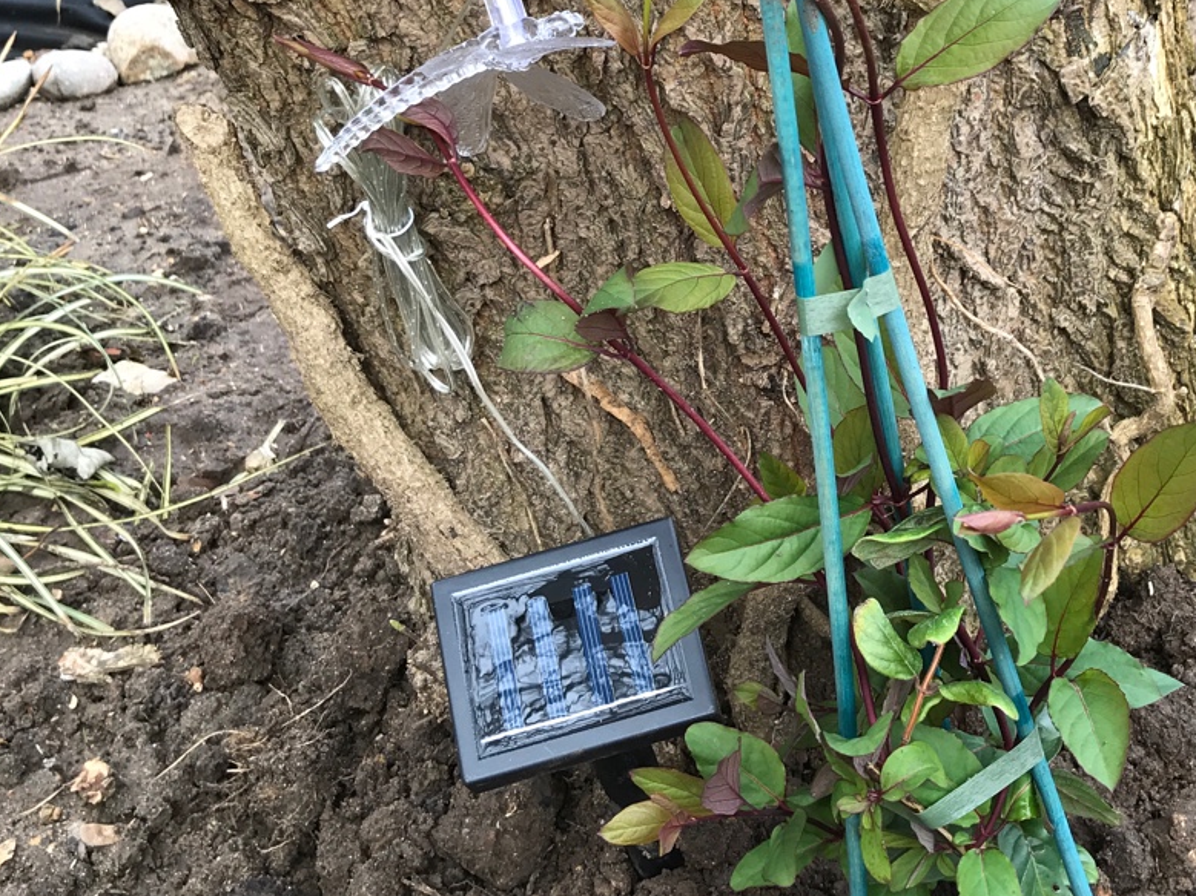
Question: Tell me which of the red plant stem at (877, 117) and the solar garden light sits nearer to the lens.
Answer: Closer: the red plant stem

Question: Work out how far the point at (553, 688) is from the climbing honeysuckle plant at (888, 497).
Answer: ~0.182 m

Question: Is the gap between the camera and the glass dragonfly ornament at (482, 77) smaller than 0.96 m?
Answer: yes

